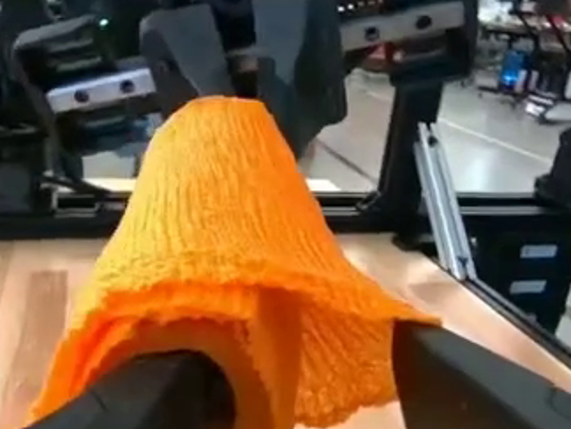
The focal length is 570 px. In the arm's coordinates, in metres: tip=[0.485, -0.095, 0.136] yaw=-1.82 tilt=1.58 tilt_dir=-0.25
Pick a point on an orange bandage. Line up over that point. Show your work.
Orange bandage: at (238, 263)
Going straight down, the gripper lands at: (294, 340)
Error right in the picture ≈ -0.012 m
Error up in the picture ≈ -0.007 m (measured parallel to the ground, though from here the point appears above the landing spot)
Picture right, in the arm's axes = (cos(yaw), sin(yaw)) = (cos(-1.82), sin(-1.82)) = (-0.247, -0.969)
Picture up, in the arm's axes = (-sin(yaw), cos(yaw)) = (0.969, -0.247)
Move = error right * picture right + error up * picture up = -0.012 * (-0.247, -0.969) + (-0.007) * (0.969, -0.247) = (-0.004, 0.013) m
Target = tip + move = (0.485, -0.095) + (-0.004, 0.013) = (0.481, -0.082) m
Distance to move = sqrt((-0.004)^2 + 0.013^2) = 0.014 m
Lined up already (within 0.02 m)? 0.014 < 0.02, so yes
